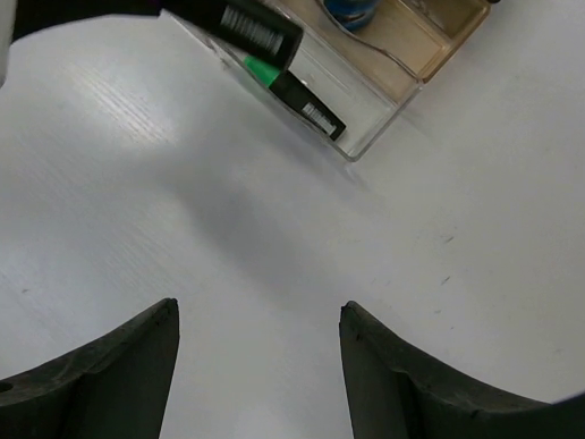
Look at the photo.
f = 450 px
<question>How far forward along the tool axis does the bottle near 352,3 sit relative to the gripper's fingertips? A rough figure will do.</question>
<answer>Around 29 cm</answer>
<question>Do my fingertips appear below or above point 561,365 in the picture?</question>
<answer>Above</answer>
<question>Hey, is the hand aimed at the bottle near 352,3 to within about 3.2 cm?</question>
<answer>No</answer>
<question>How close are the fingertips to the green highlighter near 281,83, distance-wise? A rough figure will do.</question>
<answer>Around 28 cm</answer>
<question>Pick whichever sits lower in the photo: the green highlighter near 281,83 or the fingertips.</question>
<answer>The fingertips</answer>
